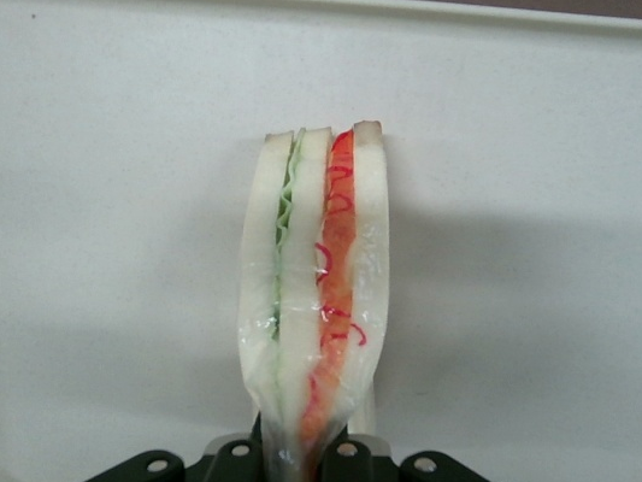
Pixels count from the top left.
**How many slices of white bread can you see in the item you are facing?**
There are three slices of white bread.

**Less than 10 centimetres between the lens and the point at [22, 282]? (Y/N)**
N

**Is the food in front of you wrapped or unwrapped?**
It is wrapped in clear plastic.

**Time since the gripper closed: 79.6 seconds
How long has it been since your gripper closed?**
It has been 79.6 seconds since my gripper closed.

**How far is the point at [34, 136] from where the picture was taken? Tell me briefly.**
The point at [34, 136] sits about 21.0 centimetres away.

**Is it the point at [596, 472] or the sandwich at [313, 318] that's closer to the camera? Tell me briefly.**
Looks like the sandwich at [313, 318].

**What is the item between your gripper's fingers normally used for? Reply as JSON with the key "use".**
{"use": "eating"}

